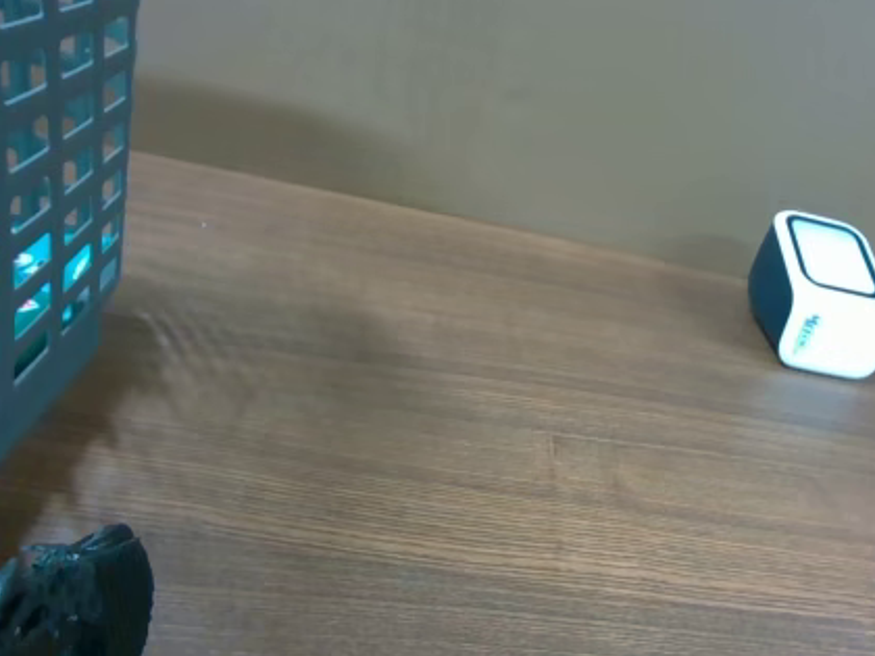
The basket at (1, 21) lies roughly 237 millimetres from the fingertips.
